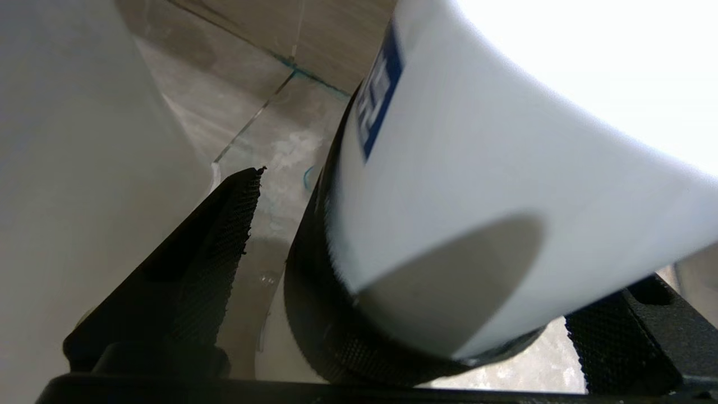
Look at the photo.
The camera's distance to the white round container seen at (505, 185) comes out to 0.049 m.
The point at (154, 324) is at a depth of 0.065 m.
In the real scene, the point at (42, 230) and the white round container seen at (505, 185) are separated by 0.166 m, point to point.
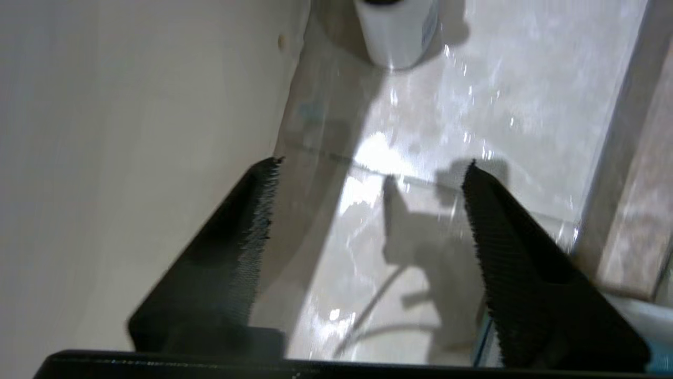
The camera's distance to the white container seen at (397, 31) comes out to 0.276 m.
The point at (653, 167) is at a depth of 0.259 m.
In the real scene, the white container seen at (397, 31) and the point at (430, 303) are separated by 0.261 m, point to point.
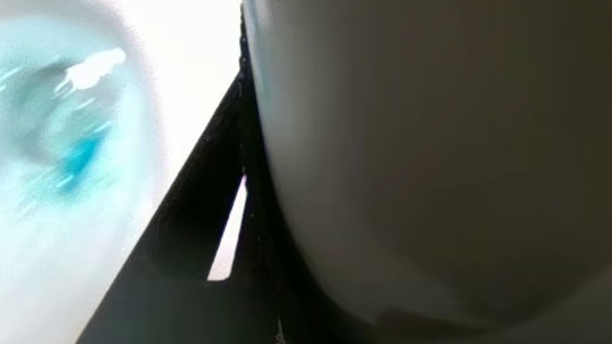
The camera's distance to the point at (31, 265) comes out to 0.523 m.
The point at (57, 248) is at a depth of 0.527 m.
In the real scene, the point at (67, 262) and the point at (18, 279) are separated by 0.033 m, point to point.
